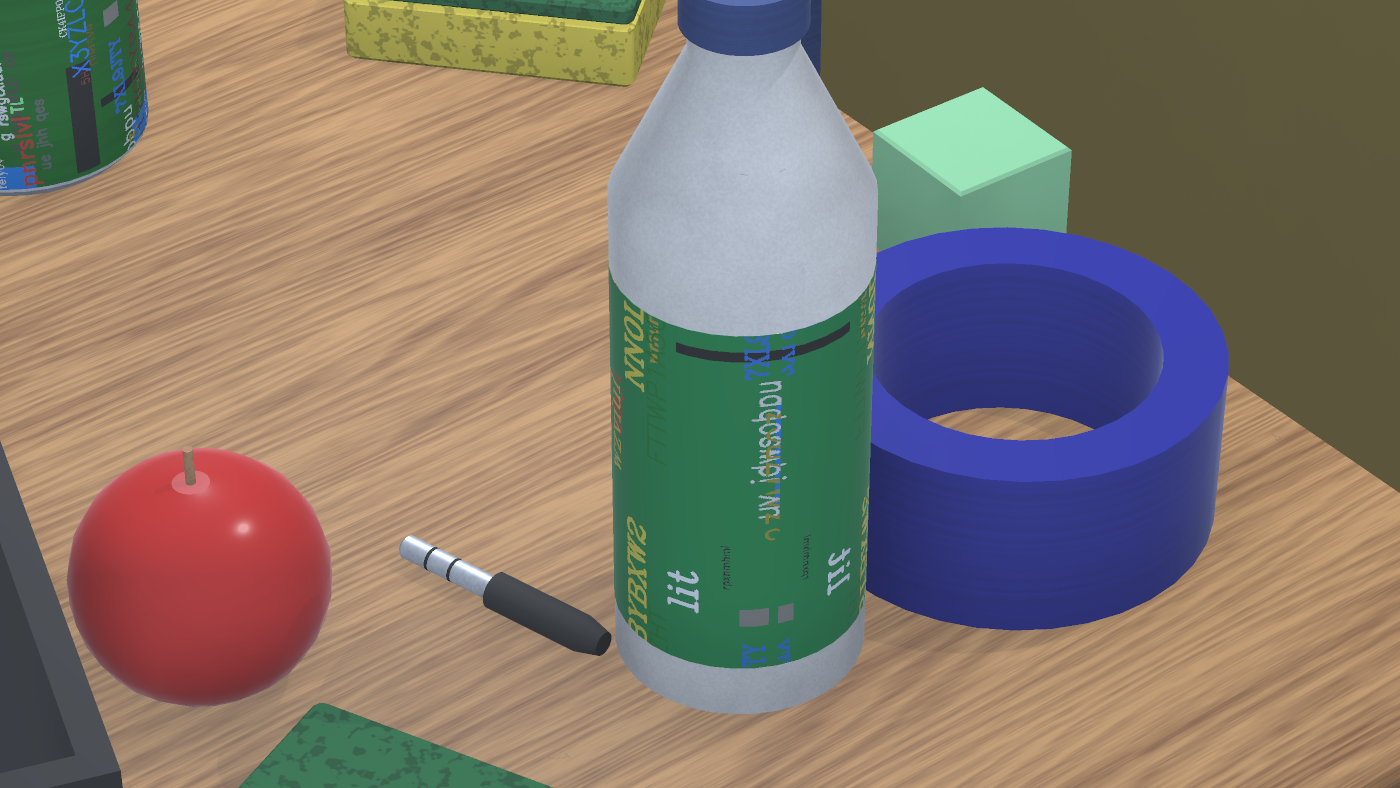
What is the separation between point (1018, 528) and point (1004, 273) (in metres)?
0.093

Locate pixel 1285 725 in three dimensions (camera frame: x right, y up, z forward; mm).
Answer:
(144, -81, 978)

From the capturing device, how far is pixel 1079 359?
1.063 metres

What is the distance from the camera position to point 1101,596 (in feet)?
3.297

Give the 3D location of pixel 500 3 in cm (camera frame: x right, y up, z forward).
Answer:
(-6.0, 11.7, 119.5)

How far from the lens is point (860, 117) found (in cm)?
154.7

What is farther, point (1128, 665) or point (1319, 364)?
point (1319, 364)

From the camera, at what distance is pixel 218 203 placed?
115.8 centimetres

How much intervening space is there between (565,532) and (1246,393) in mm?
193

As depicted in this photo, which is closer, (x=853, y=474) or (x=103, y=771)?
(x=103, y=771)

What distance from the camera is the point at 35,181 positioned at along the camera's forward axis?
1.154 m

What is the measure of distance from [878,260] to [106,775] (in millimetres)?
384

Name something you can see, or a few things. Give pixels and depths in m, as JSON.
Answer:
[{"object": "plug", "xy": [513, 599], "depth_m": 1.003}, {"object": "block", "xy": [968, 171], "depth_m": 1.100}]

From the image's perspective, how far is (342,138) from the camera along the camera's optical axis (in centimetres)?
118.5

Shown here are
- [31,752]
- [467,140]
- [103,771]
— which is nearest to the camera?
[103,771]

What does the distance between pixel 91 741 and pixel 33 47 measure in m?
0.443

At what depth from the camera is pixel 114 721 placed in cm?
97.9

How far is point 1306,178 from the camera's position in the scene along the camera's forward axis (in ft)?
4.404
